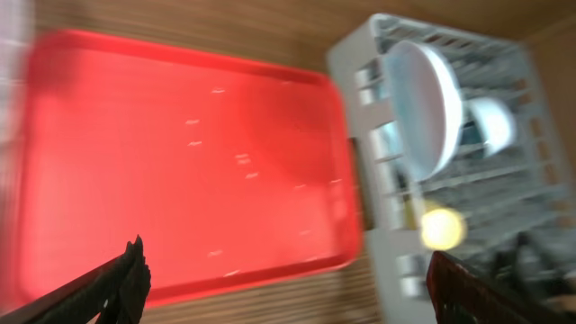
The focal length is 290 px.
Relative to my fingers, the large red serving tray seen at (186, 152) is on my left.
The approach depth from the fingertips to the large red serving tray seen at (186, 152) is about 258 millimeters.
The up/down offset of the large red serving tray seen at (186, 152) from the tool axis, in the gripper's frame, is 75 millimeters down.
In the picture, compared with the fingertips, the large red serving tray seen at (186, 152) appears higher.
